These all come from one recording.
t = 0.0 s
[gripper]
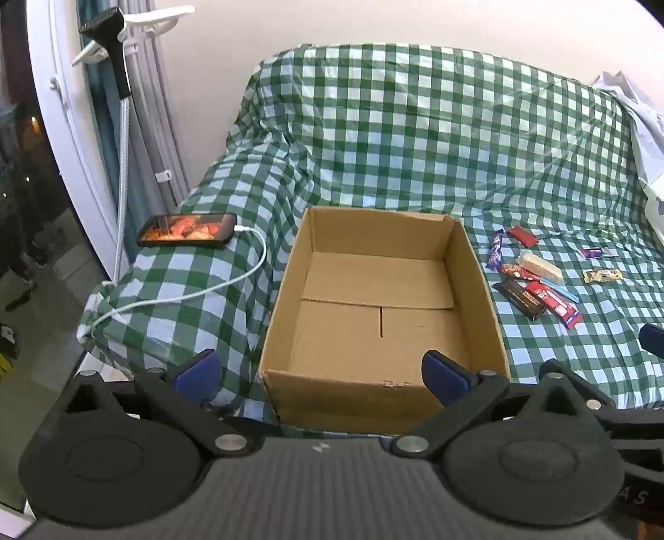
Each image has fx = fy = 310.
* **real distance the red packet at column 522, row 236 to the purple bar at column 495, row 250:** 137 millimetres.
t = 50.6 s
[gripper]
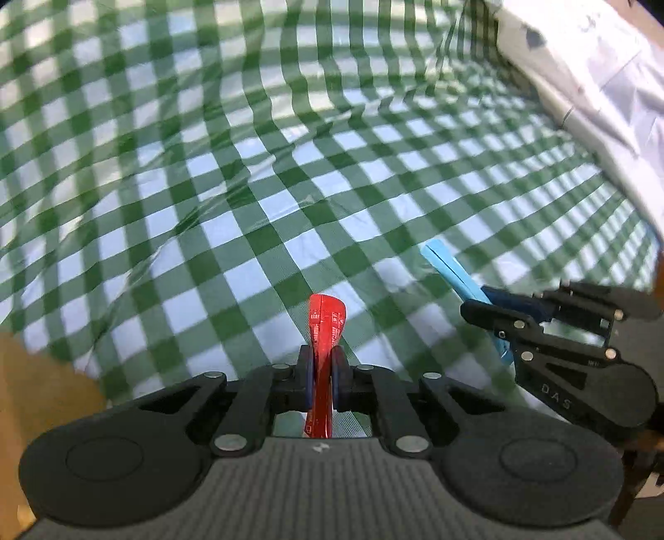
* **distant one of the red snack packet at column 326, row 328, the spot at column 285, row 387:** The red snack packet at column 326, row 328.
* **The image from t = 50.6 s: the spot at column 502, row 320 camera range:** 172 millimetres.
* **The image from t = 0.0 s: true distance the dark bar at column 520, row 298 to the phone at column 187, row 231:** 588 millimetres.
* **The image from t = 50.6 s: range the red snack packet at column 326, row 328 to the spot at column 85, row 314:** 223 millimetres.
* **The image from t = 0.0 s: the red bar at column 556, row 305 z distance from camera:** 477 millimetres.
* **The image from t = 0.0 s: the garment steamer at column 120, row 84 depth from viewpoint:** 512 millimetres.
